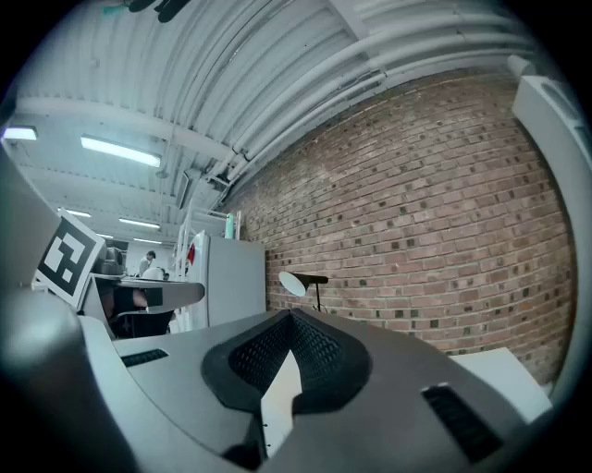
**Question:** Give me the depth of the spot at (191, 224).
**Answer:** Around 1.46 m

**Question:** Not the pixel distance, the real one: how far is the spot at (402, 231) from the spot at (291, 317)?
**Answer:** Around 0.76 m

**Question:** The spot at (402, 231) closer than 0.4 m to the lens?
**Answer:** No

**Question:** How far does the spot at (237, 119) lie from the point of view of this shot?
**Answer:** Around 1.24 m

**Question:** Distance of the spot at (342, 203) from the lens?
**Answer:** Around 0.87 m

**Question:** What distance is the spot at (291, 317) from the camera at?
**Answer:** Around 0.10 m

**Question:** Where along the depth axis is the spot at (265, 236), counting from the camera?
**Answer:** Around 1.37 m

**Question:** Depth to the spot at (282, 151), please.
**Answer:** Around 1.42 m

